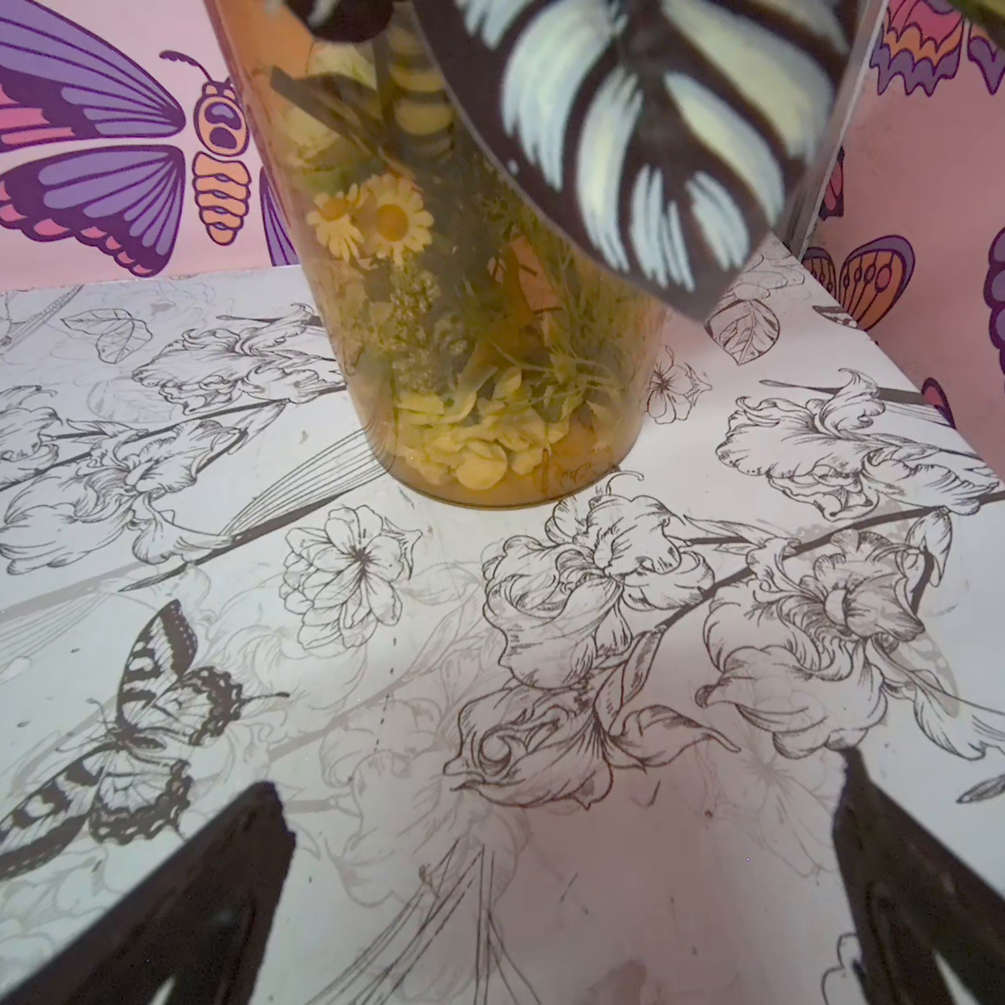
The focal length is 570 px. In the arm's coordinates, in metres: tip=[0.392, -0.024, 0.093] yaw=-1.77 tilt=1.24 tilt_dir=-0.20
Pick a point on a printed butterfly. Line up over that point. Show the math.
Printed butterfly: pixel (121, 793)
Going straight down, the gripper lands at: (562, 923)
Gap right in the picture: about -0.136 m
Gap up in the picture: about 0.030 m
Picture right, in the arm's axes = (cos(yaw), sin(yaw)) = (cos(-1.77), sin(-1.77)) = (-0.198, -0.980)
Picture up, in the arm's axes = (-sin(yaw), cos(yaw)) = (0.980, -0.198)
Move = gap right * picture right + gap up * picture up = -0.136 * (-0.198, -0.980) + 0.030 * (0.980, -0.198) = (0.056, 0.127) m
Target = tip + move = (0.392, -0.024) + (0.056, 0.127) = (0.448, 0.103) m
Distance to move = sqrt(0.056^2 + 0.127^2) = 0.139 m
Lined up before moving (within 0.02 m)? 0.139 >= 0.02, so no
